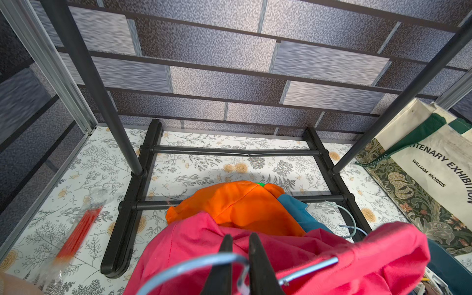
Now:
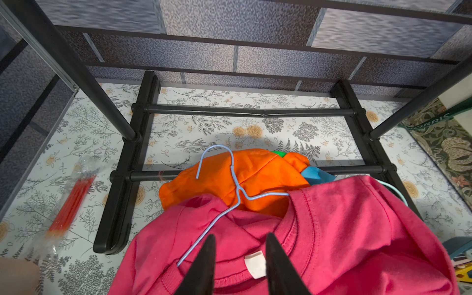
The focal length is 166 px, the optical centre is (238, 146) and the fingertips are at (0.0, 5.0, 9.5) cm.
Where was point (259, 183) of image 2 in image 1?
[245, 205]
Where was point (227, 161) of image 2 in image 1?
[219, 189]
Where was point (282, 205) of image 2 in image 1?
[263, 223]
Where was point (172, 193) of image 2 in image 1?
[177, 214]
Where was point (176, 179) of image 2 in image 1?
[180, 205]
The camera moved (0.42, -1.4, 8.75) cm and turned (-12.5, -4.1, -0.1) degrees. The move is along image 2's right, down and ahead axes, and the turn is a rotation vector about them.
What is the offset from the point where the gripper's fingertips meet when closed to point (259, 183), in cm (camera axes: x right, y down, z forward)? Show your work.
Match in image 1: (245, 205)
Lens distortion: small, but non-square pixels can throw off triangulation
Depth by eye ~ 24.1 cm
Right of the camera ~ 3.1 cm
Down from the camera ~ 5.0 cm
From the fingertips = (right, down, depth) - fingertips = (3.1, 5.0, 24.1) - (0.0, 5.0, 9.5) = (3.1, 0.0, 14.6) cm
Would the fingertips close on that exact spot? no
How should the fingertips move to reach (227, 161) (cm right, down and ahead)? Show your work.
Match in image 1: (219, 189)
Lens distortion: small
Without the rotation = (219, 189) rotated by (12.5, 4.1, 0.1) degrees = (231, 152)
Shift in y = 152 - 161 = -9 px, too small to triangulate
Depth by eye ~ 25.7 cm
Right of the camera ~ -1.7 cm
Down from the camera ~ 2.1 cm
From the fingertips = (right, down, depth) - fingertips = (-1.7, 2.1, 25.7) - (0.0, 5.0, 9.5) = (-1.7, -2.9, 16.2) cm
Would the fingertips close on that exact spot? no
